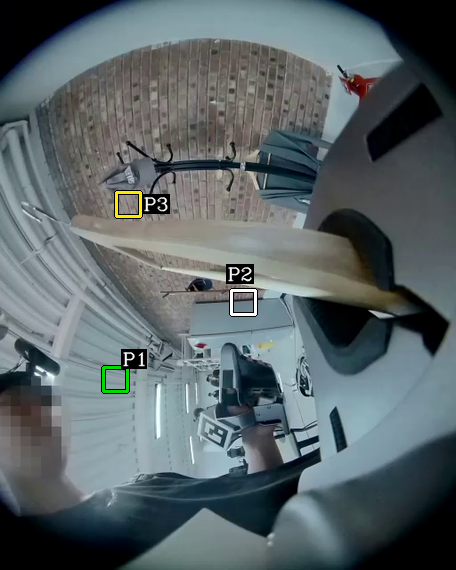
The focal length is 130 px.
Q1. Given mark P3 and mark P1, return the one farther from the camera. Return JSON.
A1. {"result": "mark P1"}

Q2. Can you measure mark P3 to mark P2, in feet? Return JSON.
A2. {"result_ft": 6.1}

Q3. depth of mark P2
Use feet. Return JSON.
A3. {"result_ft": 6.8}

